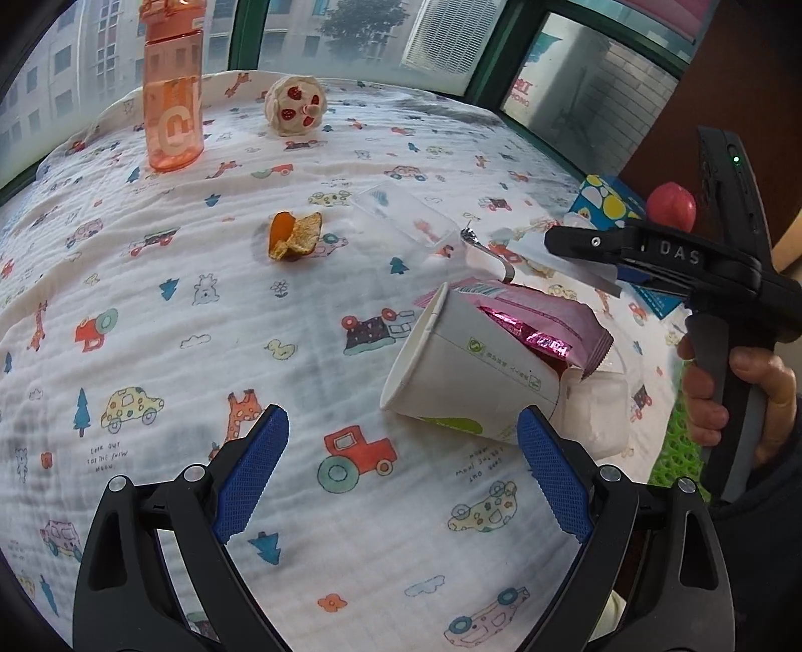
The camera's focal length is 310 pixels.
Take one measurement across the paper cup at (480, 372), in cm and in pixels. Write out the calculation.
Physical span ≈ 5.8 cm
Edge pixels: (445, 425), (507, 333)
Apparent span = √((507 - 445)² + (425 - 333)²) = 111 px
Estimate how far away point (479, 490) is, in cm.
15.9
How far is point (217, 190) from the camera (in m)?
0.240
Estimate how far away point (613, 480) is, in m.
0.063
